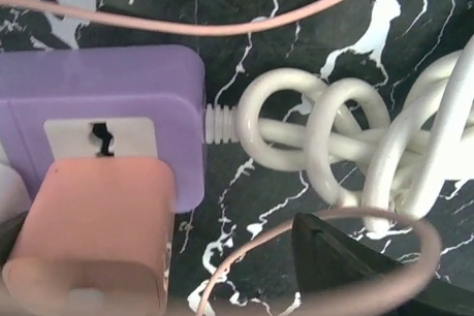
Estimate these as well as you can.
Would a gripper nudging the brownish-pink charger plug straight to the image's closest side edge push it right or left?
Left.
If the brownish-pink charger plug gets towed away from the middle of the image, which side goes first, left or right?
Left.
